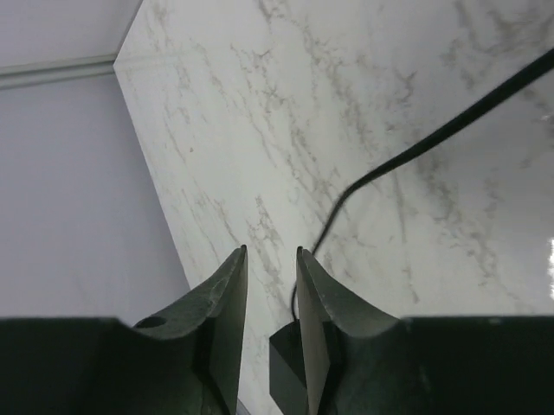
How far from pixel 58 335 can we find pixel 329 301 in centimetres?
6.6

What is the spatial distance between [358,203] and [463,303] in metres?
0.07

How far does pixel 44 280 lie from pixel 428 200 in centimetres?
71.1

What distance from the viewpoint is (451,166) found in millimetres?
141

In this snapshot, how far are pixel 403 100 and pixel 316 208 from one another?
0.335 feet

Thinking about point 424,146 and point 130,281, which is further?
point 130,281

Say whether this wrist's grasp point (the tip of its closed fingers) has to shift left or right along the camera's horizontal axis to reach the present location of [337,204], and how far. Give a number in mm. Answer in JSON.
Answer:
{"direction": "right", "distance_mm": 40}

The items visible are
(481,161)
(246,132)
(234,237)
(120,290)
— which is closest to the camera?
(481,161)

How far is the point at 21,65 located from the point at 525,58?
2.168 feet

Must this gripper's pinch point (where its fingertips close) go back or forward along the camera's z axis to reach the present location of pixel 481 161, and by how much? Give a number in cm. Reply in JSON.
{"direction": "back", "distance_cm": 1.9}

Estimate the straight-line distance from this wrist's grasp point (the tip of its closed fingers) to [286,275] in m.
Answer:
0.17

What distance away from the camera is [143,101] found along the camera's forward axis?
522 mm

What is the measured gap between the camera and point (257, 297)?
397 mm

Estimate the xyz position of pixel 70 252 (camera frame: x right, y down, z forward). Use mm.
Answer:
(-397, 87, 651)

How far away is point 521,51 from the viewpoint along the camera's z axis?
108 millimetres

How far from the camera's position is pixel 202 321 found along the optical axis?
0.238 ft

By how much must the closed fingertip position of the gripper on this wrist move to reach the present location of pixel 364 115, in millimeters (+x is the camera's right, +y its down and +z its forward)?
(47, -68, 21)

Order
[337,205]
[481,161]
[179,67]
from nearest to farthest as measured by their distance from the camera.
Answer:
[481,161], [337,205], [179,67]

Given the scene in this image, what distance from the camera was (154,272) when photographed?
0.74 metres

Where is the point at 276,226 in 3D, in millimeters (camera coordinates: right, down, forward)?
(1, 15, 292)

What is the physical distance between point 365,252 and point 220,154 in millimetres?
192

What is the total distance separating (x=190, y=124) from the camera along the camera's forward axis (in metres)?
0.38

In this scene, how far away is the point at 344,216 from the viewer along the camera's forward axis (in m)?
0.21

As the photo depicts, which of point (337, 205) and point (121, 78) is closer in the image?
point (337, 205)

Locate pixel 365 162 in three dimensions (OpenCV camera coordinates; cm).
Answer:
(4.8, -2.5, 18.1)

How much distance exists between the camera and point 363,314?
77mm

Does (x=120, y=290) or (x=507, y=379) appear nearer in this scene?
(x=507, y=379)
